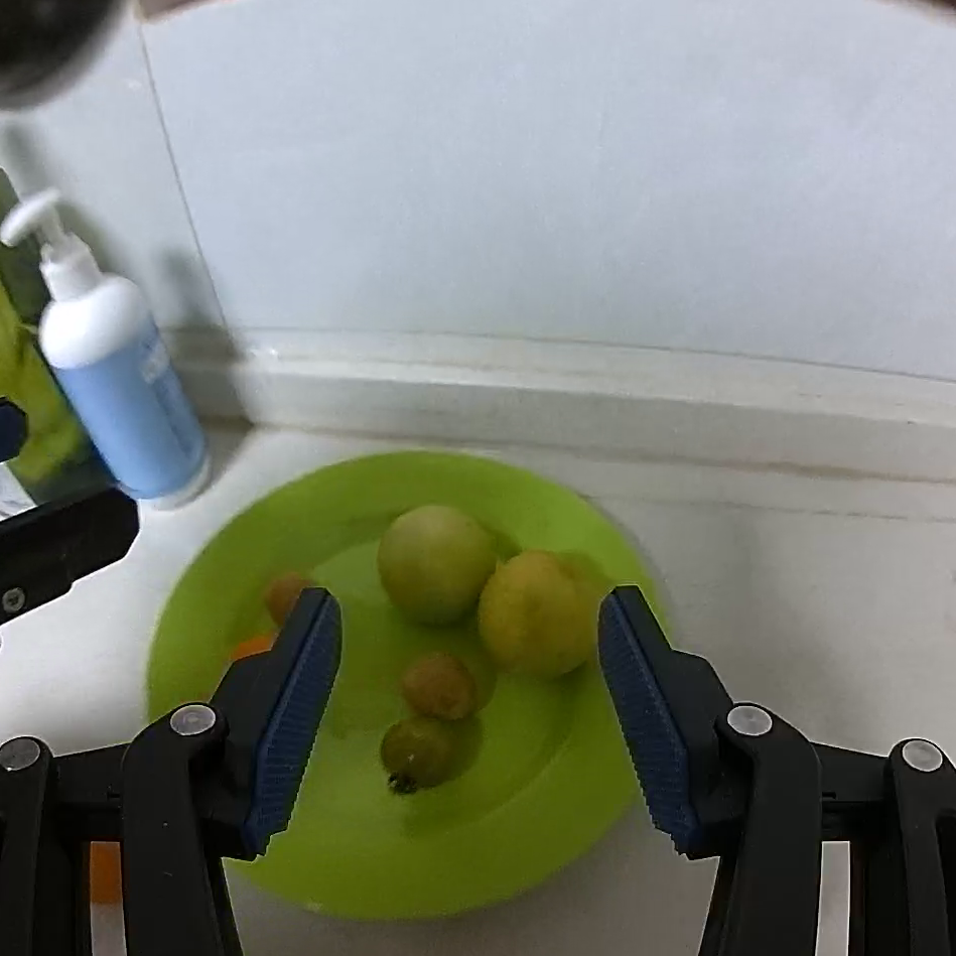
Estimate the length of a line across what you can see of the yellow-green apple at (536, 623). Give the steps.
Real span ≈ 4.9 cm
Endpoints: (527, 676), (550, 551)
Span in the image = √((550 - 527)² + (676 - 551)²) = 127 px
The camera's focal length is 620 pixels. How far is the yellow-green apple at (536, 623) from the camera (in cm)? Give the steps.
Distance from the camera = focal length · real span / span in the image = 620 · 4.9 / 127 = 23.9 cm
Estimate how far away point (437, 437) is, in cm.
35.4
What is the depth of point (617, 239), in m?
0.267
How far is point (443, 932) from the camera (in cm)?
17.1
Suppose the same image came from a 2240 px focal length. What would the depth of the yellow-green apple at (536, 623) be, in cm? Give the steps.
Distance from the camera = focal length · real span / span in the image = 2240 · 4.9 / 127 = 86.4 cm
